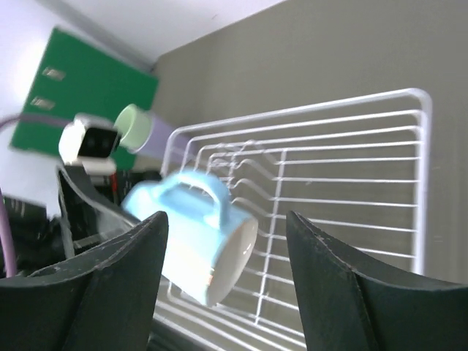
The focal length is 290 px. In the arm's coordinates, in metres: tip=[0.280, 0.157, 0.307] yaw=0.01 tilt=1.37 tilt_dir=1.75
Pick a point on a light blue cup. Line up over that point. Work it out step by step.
Light blue cup: pixel (212, 238)
Where the gripper would land: (376, 270)
Error right in the picture: about -0.050 m
Error up in the picture: about 0.003 m
Picture right, in the arm's axes = (cos(yaw), sin(yaw)) = (cos(0.01), sin(0.01)) = (1.000, 0.010)
Picture up, in the arm's axes = (-sin(yaw), cos(yaw)) = (-0.010, 1.000)
Move = error right * picture right + error up * picture up = -0.050 * (1.000, 0.010) + 0.003 * (-0.010, 1.000) = (-0.050, 0.003) m
Goal = tip + move = (0.280, 0.157) + (-0.050, 0.003) = (0.230, 0.160) m
Length of the move = sqrt((-0.050)^2 + 0.003^2) = 0.050 m
Lined up before the move (within 0.02 m)? 0.050 >= 0.02, so no
